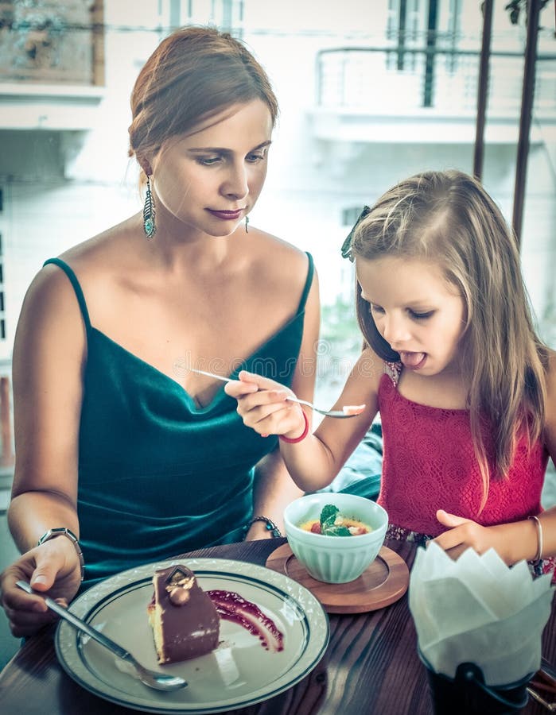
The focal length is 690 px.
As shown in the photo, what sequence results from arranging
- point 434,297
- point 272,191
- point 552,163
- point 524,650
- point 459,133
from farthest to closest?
point 552,163, point 459,133, point 272,191, point 434,297, point 524,650

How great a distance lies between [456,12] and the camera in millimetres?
1555

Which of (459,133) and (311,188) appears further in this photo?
(459,133)

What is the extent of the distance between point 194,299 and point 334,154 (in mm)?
433

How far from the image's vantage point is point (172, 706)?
2.27ft

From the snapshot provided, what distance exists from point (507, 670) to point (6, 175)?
3.74 ft

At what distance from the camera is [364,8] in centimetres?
140

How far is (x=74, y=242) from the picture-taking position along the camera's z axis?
4.15 ft

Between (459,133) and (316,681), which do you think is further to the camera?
(459,133)

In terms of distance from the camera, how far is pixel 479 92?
1636 mm

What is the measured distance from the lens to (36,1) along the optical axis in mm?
1172

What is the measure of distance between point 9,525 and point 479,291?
2.86 feet

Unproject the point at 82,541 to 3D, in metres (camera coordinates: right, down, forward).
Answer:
(-0.37, 0.35, 1.31)

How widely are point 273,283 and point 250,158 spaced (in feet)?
0.91

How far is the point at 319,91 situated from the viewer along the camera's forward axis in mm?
1351

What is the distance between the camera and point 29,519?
43.6 inches

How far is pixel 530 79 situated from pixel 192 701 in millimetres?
1639

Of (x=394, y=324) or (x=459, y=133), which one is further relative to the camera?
(x=459, y=133)

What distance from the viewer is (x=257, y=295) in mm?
1372

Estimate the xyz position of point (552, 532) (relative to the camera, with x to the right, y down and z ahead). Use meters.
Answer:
(0.44, 0.28, 1.09)

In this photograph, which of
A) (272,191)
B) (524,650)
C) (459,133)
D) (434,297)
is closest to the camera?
(524,650)

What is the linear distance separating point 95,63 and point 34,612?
92 cm

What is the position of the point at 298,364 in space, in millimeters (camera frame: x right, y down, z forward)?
(43, 14, 1419)
